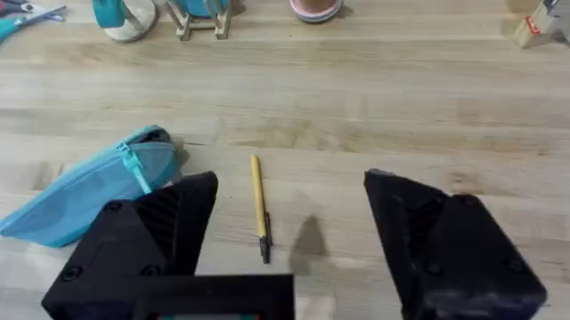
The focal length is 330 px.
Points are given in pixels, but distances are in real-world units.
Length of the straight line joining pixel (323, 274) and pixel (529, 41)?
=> 41.0 centimeters
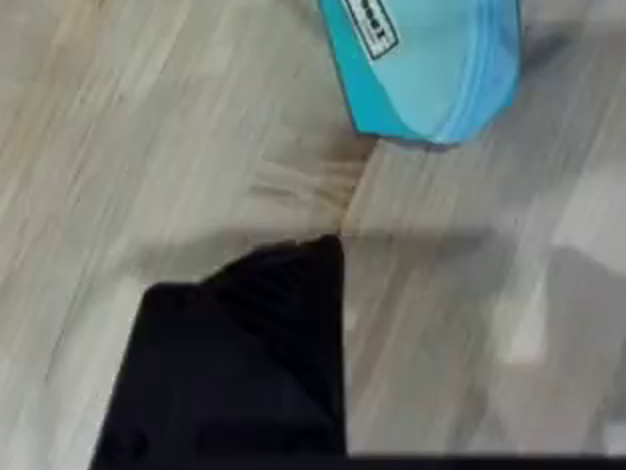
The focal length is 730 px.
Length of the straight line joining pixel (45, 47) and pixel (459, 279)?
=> 22.0 centimeters
